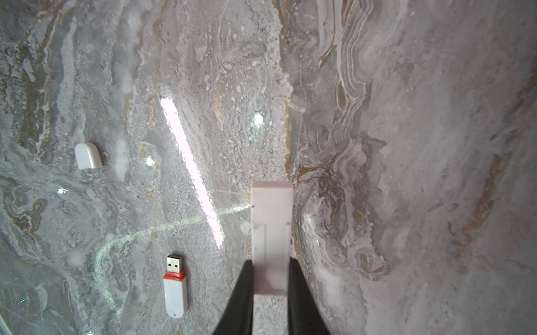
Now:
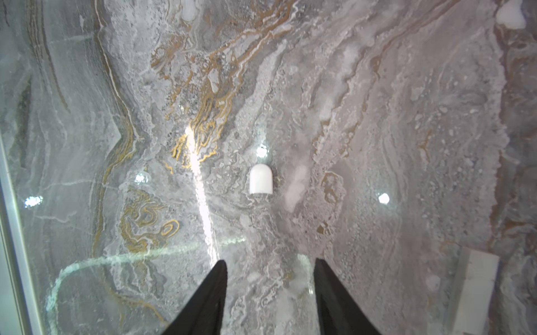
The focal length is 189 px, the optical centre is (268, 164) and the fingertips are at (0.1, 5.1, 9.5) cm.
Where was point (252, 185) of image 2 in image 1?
[79, 162]
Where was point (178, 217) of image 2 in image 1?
[42, 196]
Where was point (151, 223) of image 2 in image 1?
[25, 203]
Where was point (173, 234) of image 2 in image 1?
[43, 209]
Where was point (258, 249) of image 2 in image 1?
[107, 215]
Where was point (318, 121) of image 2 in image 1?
[123, 95]
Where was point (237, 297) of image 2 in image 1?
[103, 254]
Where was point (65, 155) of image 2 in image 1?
out of view
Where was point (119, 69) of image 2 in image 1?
out of view
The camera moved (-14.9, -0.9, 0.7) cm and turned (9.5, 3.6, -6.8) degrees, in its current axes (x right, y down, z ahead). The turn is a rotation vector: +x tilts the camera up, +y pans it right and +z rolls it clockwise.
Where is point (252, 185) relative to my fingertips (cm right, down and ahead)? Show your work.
Same point in image 1: (79, 162)
Lens distortion: small
Corrected for the turn = (79, 162) rotated by (-9.5, -3.6, 6.8) degrees = (53, 170)
Disparity in x = 53 - 252 = -199 px
Pixels from centre = 53 - 268 = -215 px
Depth = (focal length · move right - pixels from centre · move ahead) / disparity = (189 · (-14.9) - (-215) · 0.7) / (-199) = (-2816.1 - (-150.5)) / (-199) = -2665.6 / (-199) = 13.4 cm
Right of the camera = (x - centre x) · depth / focal length = (252 - 268) · 13.4 / 189 = -1.1 cm
Down from the camera = (y - centre y) · depth / focal length = (185 - 164) · 13.4 / 189 = 1.5 cm
Offset = (right, down, depth) - fingertips = (-1.1, 1.5, 13.4) - (0.1, 5.1, 9.5) = (-1.2, -3.6, 3.9) cm
Is that point where the fingertips would close? no
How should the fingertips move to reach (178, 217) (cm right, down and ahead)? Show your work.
Same point in image 1: (42, 196)
Lens distortion: small
Corrected for the turn = (42, 196) rotated by (-9.5, -3.6, 6.8) degrees = (-2, 202)
Disparity in x = -2 - 178 = -180 px
Pixels from centre = -2 - 268 = -270 px
Depth = (focal length · move right - pixels from centre · move ahead) / disparity = (189 · (-14.9) - (-270) · 0.7) / (-180) = (-2816.1 - (-189)) / (-180) = -2627.1 / (-180) = 14.6 cm
Right of the camera ≈ -7.0 cm
Down from the camera ≈ 3.9 cm
Offset = (right, down, depth) - fingertips = (-7.0, 3.9, 14.6) - (0.1, 5.1, 9.5) = (-7.1, -1.2, 5.1) cm
Is that point where the fingertips would close? no
